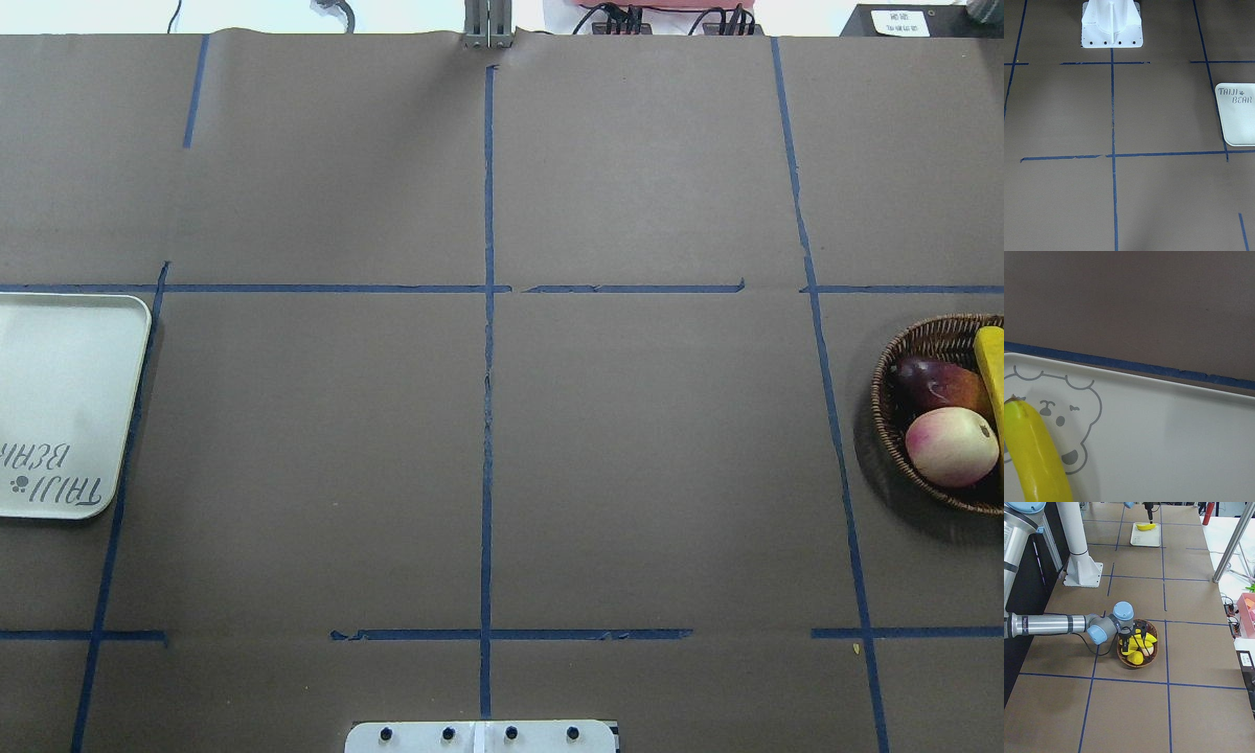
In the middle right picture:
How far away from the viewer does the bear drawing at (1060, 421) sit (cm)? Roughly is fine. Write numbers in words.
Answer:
Twenty-five centimetres.
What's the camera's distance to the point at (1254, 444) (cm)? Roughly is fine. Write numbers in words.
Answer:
Twenty-six centimetres.
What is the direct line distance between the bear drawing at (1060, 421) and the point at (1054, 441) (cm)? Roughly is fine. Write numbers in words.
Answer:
Two centimetres.
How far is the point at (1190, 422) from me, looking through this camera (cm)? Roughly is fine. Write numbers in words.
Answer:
Twenty-six centimetres.
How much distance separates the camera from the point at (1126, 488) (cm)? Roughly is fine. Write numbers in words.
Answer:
Twenty-four centimetres.
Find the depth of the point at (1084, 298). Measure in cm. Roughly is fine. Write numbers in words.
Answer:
Twenty-eight centimetres.
